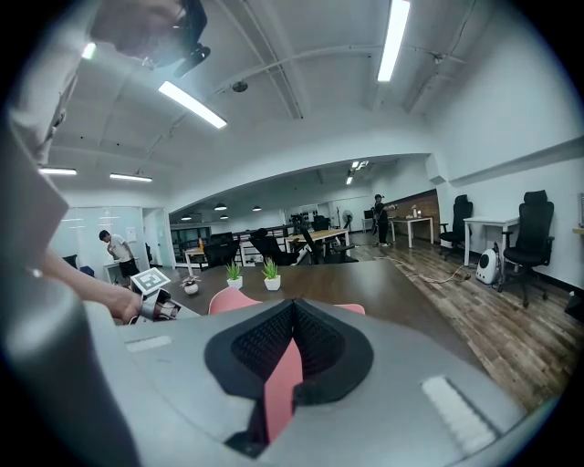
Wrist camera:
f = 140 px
The depth of pixel (344,148) is two hundred thirty-six centimetres.
From the camera's viewpoint, the farther of pixel (331,127) and pixel (176,179) is pixel (176,179).
The vector from pixel (176,179) to pixel (318,142) has a length of four hundred sixty-one centimetres.
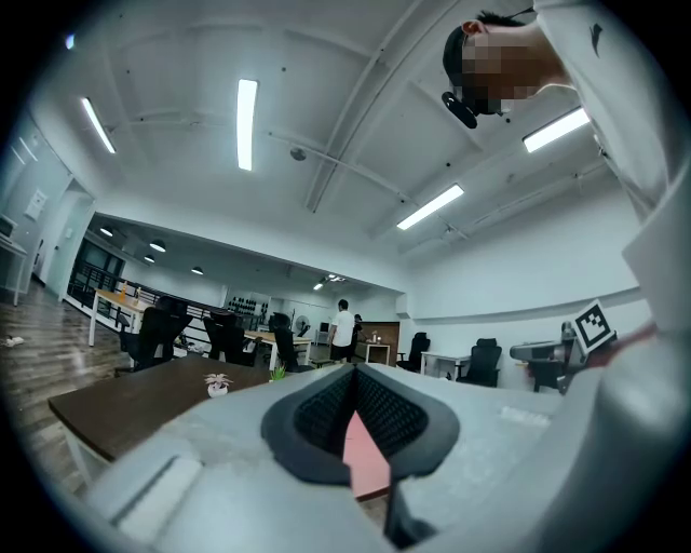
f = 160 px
The depth of pixel (339,140) is one hundred eighty-four centimetres.
From the camera's viewpoint, the farther of pixel (463,372) and pixel (409,283) is pixel (409,283).
The vector from pixel (409,283) to pixel (339,140) has a length of three hundred thirty-three centimetres.
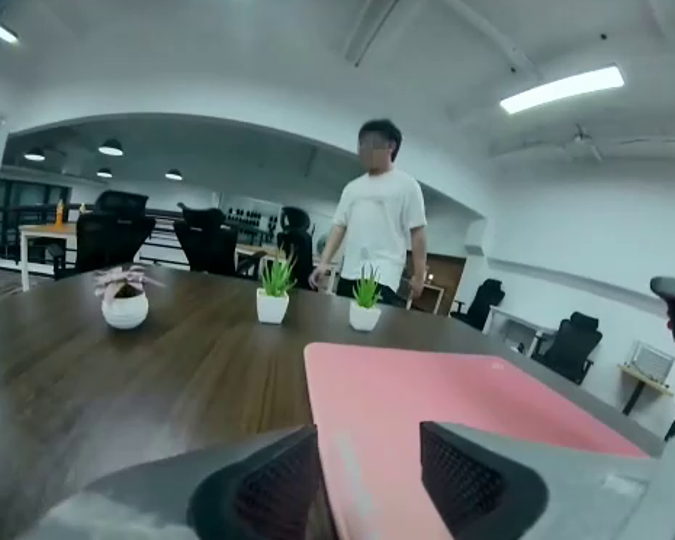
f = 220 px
The depth of pixel (459,124) is two hundred fifty-four centimetres.
From the camera's viewpoint, the farther of pixel (367,125) and pixel (341,333) is pixel (367,125).
The vector from pixel (550,214) to pixel (367,125) has a length of two hundred seventy-three centimetres.
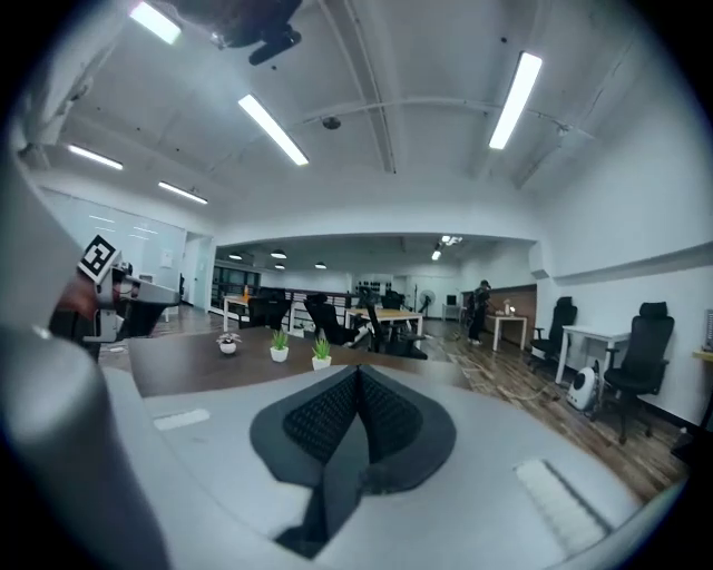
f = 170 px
The depth of pixel (284,173) is three hundred fourteen centimetres.
From the camera's viewpoint, the farther of pixel (370,130) and pixel (281,157) is pixel (281,157).
The vector from pixel (370,130) to pixel (426,160) has a length of one hundred twelve centimetres.
